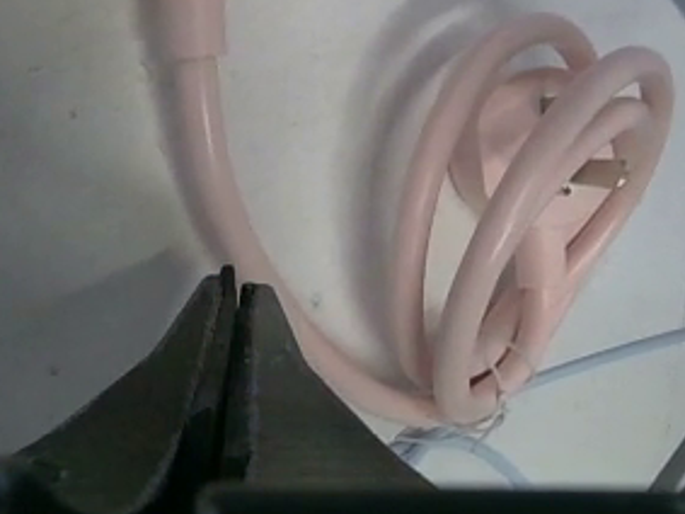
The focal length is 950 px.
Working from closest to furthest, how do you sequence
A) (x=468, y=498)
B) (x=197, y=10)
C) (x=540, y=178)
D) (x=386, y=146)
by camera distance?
(x=468, y=498), (x=197, y=10), (x=540, y=178), (x=386, y=146)

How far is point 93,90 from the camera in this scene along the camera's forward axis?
151 millimetres

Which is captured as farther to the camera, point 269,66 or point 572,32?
point 572,32

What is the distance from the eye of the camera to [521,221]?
0.169 metres

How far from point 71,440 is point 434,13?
15.3 cm

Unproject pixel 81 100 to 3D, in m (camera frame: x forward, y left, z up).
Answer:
(0.150, 0.042, 0.025)

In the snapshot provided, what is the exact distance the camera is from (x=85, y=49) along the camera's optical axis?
0.150 meters

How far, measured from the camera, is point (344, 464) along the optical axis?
0.265 feet

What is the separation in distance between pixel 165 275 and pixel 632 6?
0.586 feet

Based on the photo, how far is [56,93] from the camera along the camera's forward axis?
14.7cm

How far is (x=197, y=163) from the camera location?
158 millimetres

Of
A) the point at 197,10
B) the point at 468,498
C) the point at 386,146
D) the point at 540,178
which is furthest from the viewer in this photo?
the point at 386,146

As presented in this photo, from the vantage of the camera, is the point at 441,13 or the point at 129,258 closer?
the point at 129,258

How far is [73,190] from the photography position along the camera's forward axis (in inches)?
5.94

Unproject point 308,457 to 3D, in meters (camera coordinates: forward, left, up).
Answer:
(0.082, 0.003, -0.017)

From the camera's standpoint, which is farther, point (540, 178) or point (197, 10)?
point (540, 178)

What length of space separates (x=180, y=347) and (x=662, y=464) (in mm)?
251

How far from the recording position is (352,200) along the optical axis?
0.655 ft

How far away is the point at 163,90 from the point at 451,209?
8.6 cm

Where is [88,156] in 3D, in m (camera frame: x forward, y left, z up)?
(0.152, 0.042, 0.017)

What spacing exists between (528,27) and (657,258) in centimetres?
13.0

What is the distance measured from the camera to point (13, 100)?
0.464 ft
